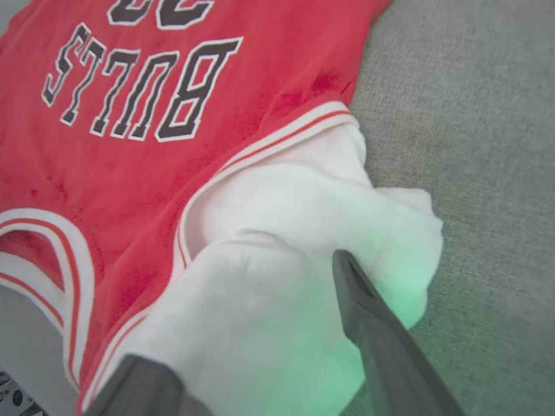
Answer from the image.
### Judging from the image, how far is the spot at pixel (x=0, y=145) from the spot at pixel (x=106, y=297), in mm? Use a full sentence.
A string stretched from the spot at pixel (x=0, y=145) to the spot at pixel (x=106, y=297) would measure 177 mm.

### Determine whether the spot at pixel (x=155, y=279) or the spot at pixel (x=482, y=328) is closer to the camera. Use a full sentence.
In the comparison between the spot at pixel (x=155, y=279) and the spot at pixel (x=482, y=328), the closer to the camera is the spot at pixel (x=482, y=328).

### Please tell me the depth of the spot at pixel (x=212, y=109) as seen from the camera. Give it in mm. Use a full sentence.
The distance between the camera and the spot at pixel (x=212, y=109) comes out to 159 mm.

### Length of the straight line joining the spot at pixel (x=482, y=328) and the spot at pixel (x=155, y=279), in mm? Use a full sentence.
The actual distance between the spot at pixel (x=482, y=328) and the spot at pixel (x=155, y=279) is close to 143 mm.

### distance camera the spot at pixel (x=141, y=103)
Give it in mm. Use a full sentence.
The z-distance from the camera to the spot at pixel (x=141, y=103) is 176 mm.

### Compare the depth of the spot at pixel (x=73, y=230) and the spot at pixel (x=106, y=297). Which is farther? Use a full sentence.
Of the spot at pixel (x=73, y=230) and the spot at pixel (x=106, y=297), the more remote from the camera is the spot at pixel (x=73, y=230).

